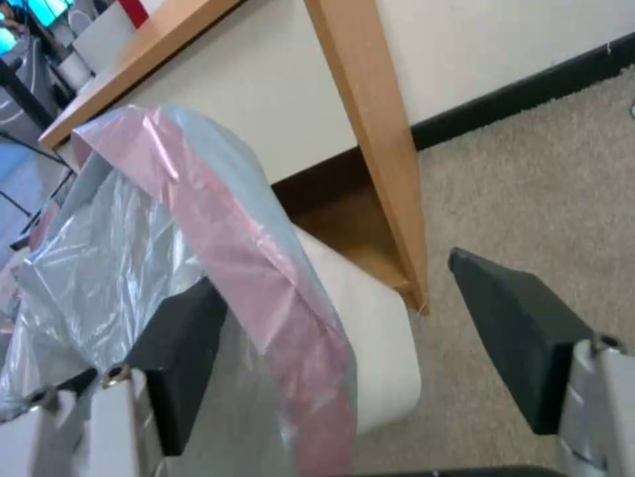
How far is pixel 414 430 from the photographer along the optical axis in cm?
45.2

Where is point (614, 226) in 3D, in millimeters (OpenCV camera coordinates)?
(429, -15, 459)

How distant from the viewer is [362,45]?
405 mm

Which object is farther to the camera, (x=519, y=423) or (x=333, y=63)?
(x=519, y=423)

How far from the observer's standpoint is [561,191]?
20.77 inches

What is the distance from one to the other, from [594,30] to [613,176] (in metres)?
0.21

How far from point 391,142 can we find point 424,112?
0.25 m

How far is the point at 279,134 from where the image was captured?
0.37 metres

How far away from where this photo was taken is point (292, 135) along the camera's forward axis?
366 mm

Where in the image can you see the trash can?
(370,344)

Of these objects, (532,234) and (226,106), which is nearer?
(226,106)

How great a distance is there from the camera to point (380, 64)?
1.619 feet

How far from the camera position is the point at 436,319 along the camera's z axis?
0.52 metres

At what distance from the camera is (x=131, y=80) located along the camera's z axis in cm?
33.6

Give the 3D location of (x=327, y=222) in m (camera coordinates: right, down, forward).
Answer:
(0.019, -0.026, 0.643)

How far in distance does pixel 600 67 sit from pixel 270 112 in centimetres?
62.5

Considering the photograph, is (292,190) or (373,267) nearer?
(373,267)

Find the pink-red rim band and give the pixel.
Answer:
(245, 258)

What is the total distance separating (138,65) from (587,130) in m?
0.70
